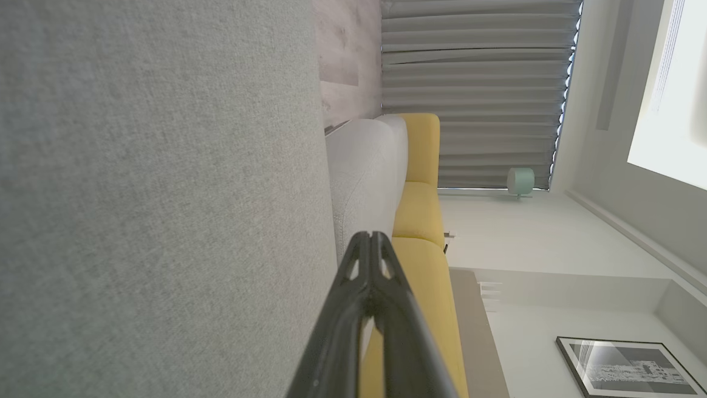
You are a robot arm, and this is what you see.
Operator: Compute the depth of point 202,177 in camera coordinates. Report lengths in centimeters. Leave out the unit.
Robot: 15.0
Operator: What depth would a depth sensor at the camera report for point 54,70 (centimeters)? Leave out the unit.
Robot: 9.1
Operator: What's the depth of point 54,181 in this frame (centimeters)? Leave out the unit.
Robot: 9.1
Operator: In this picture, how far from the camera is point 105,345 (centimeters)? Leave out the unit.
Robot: 10.4
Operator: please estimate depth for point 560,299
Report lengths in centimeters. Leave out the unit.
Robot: 188.9
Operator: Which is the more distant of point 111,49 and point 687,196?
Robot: point 687,196
